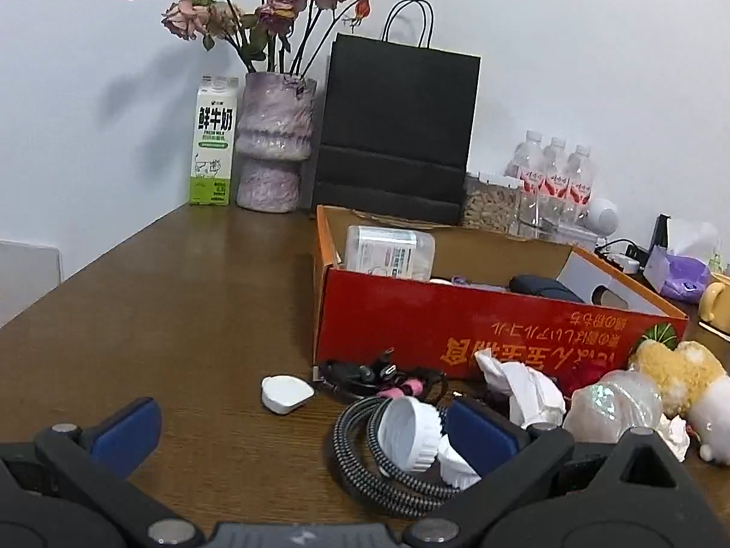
Of the white ribbed cap and the small white charger, which one is farther from the camera? small white charger
To pick up the small white charger, how wide is it across? I need it in m. Digits only. 0.031
What distance is the wooden table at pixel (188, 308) from the camera at? I need it in m. Digits only. 0.379
